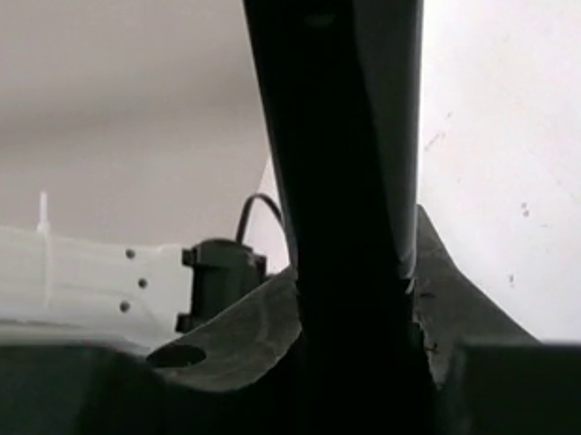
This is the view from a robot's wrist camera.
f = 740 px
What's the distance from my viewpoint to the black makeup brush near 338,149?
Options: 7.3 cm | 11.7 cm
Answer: 7.3 cm
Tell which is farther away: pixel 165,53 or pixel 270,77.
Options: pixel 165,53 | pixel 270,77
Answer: pixel 165,53
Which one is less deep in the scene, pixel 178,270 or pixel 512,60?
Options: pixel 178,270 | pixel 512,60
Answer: pixel 512,60
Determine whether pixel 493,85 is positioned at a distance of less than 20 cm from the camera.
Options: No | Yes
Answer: No
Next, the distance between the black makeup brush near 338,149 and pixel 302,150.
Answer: 0.4 cm
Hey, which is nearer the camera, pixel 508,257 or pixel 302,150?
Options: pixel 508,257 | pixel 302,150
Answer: pixel 302,150
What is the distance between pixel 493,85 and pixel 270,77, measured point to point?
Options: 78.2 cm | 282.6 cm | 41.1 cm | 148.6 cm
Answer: 41.1 cm
